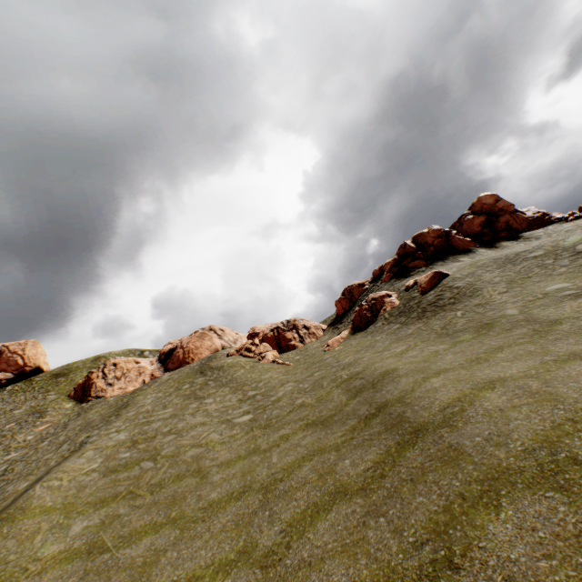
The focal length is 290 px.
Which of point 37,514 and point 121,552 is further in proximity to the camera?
point 37,514

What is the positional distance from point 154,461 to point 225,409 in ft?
21.6

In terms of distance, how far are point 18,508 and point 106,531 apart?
20.7ft

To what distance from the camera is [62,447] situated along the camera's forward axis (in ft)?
82.2

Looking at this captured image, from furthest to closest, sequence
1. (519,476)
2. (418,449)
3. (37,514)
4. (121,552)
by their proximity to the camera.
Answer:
(37,514) → (121,552) → (418,449) → (519,476)

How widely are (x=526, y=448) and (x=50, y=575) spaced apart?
14.9m

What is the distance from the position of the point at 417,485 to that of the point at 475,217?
141 ft

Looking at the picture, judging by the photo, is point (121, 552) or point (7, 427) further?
point (7, 427)

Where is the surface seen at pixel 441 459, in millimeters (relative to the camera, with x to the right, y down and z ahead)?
(3752, 4205, 7254)

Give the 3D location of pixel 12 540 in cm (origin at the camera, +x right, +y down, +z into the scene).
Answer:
(-1130, 1012, 1180)

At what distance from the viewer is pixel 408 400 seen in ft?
36.3

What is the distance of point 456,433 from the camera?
7777 mm

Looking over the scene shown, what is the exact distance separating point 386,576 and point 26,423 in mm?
49473

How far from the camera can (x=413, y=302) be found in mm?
27203

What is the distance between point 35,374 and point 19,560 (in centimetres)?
7160

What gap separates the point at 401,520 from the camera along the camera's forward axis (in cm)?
632

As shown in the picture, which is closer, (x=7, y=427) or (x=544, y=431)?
(x=544, y=431)

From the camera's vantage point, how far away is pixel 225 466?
1367 cm

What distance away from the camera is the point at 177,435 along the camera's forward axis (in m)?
19.3

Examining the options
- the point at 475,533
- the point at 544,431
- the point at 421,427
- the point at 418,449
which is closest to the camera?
the point at 475,533

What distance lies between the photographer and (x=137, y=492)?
1364cm

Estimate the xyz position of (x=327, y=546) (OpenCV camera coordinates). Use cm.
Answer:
(86, 601, 683)

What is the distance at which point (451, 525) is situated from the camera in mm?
5520
